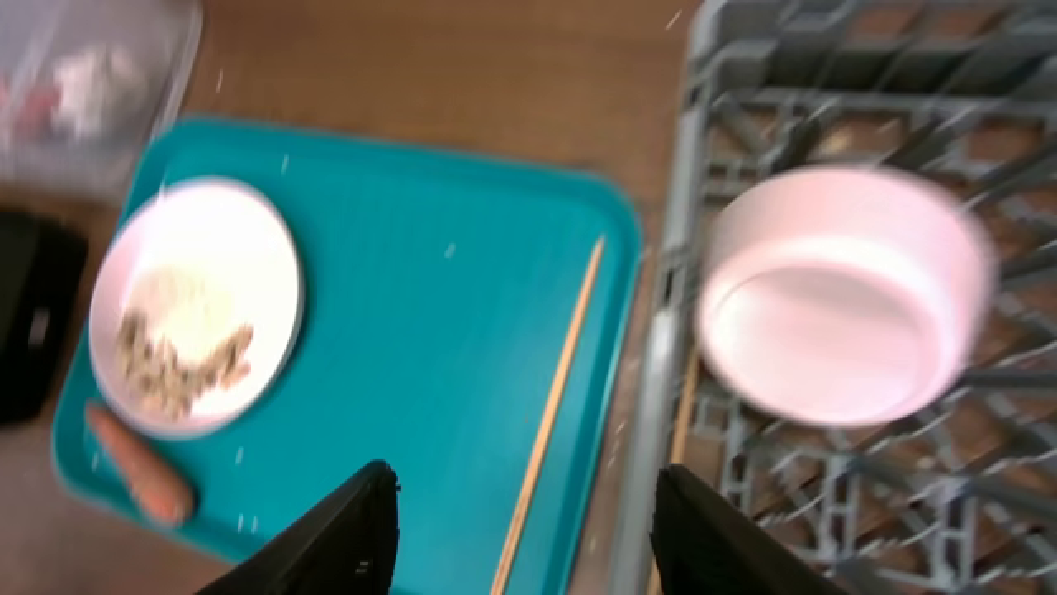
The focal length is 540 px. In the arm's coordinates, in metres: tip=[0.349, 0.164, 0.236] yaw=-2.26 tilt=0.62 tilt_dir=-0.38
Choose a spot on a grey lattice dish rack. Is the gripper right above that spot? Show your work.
Grey lattice dish rack: at (900, 83)
Where the gripper would land: (610, 411)
Offset right in the image ≈ 0.167 m
Offset up in the image ≈ 0.183 m
Image right, in the arm's axes = (cos(yaw), sin(yaw)) = (cos(-2.26), sin(-2.26)) = (-0.636, -0.772)
Image up, in the arm's axes = (-sin(yaw), cos(yaw)) = (0.772, -0.636)
Move = offset right * image right + offset up * image up = 0.167 * (-0.636, -0.772) + 0.183 * (0.772, -0.636) = (0.035, -0.245) m
Target = tip + move = (0.349, 0.164) + (0.035, -0.245) = (0.384, -0.081) m
Length of the move = sqrt(0.035^2 + (-0.245)^2) = 0.247 m
Lined up (within 0.02 m)? 0.247 >= 0.02, so no
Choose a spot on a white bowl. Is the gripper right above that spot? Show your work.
White bowl: at (207, 230)
Where the gripper would land: (610, 411)
Offset right in the image ≈ -0.312 m
Offset up in the image ≈ 0.134 m
Image right, in the arm's axes = (cos(yaw), sin(yaw)) = (cos(-2.26), sin(-2.26)) = (-0.636, -0.772)
Image up, in the arm's axes = (-sin(yaw), cos(yaw)) = (0.772, -0.636)
Move = offset right * image right + offset up * image up = -0.312 * (-0.636, -0.772) + 0.134 * (0.772, -0.636) = (0.302, 0.156) m
Target = tip + move = (0.349, 0.164) + (0.302, 0.156) = (0.651, 0.320) m
Length of the move = sqrt(0.302^2 + 0.156^2) = 0.340 m
Lined up (within 0.02 m)? 0.340 >= 0.02, so no
